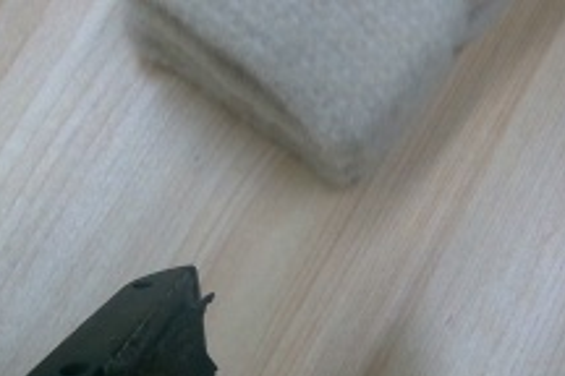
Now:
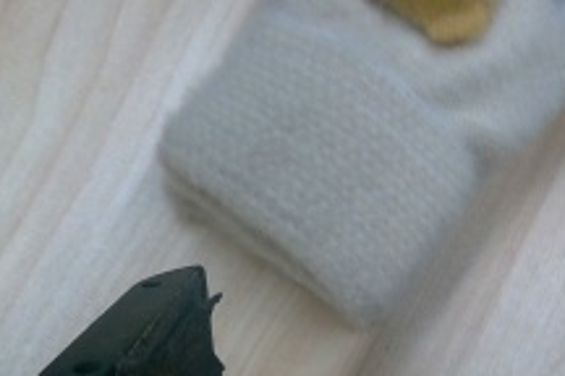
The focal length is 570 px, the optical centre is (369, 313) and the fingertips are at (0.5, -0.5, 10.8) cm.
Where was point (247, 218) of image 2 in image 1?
[210, 36]
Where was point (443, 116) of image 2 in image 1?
out of view
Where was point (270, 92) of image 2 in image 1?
out of view
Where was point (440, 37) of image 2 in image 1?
out of view
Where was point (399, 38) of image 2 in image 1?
out of view
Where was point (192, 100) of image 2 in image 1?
out of view
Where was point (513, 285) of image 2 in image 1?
[505, 152]
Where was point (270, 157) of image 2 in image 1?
out of view
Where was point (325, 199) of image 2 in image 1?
[296, 13]
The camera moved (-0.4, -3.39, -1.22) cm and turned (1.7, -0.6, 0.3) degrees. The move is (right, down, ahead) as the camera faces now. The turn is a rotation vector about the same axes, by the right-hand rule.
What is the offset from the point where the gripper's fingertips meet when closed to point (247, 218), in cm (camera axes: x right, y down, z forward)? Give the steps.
Same point in image 1: (210, 36)
Lens distortion: small
With the camera's turn undone = (210, 36) rotated by (-1.7, 0.6, -0.3) degrees = (217, 58)
Disparity in y = 58 - 218 = -160 px
Pixels from centre = 58 - 313 = -255 px
Depth = (focal length * move down - pixels from centre * move ahead) / disparity = (570 * (-3.39) - (-255) * (-1.22)) / (-160) = (-1932.3 - 311.1) / (-160) = -2243.4 / (-160) = 14.0 cm
Right of the camera = (x - centre x) * depth / focal length = (247 - 369) * 14.0 / 570 = -3.0 cm
Down from the camera = (y - centre y) * depth / focal length = (218 - 313) * 14.0 / 570 = -2.3 cm
From the fingertips = (right, down, depth) - fingertips = (-3.0, -2.3, 14.0) - (0.5, -0.5, 10.8) = (-3.5, -1.8, 3.2) cm
Would closing now pinch that exact spot? no
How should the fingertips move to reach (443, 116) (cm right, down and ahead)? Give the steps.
Same point in image 1: out of view, so can't triangulate
Estimated depth ~ 14.3 cm
Right of the camera = (x - centre x) * depth / focal length = (443 - 369) * 14.3 / 570 = 1.9 cm
Down from the camera = (y - centre y) * depth / focal length = (116 - 313) * 14.3 / 570 = -4.9 cm
From the fingertips = (right, down, depth) - fingertips = (1.9, -4.9, 14.3) - (0.5, -0.5, 10.8) = (1.4, -4.4, 3.5) cm
Would closing now pinch that exact spot? no
